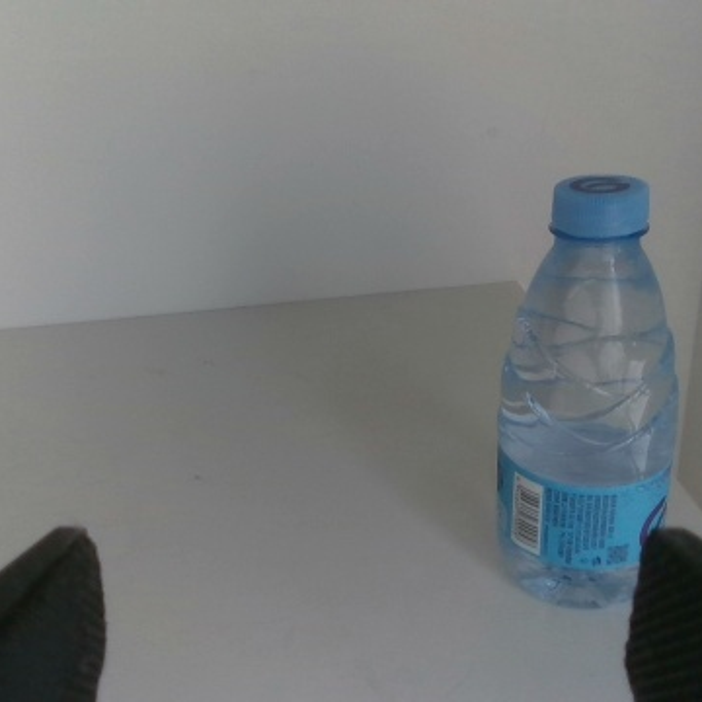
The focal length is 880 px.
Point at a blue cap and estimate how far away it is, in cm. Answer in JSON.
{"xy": [599, 201], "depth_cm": 29.8}
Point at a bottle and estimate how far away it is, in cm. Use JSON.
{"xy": [589, 383], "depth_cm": 31.4}
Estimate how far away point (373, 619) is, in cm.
34.9
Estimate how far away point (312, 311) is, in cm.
64.2
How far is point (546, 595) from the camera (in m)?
0.351
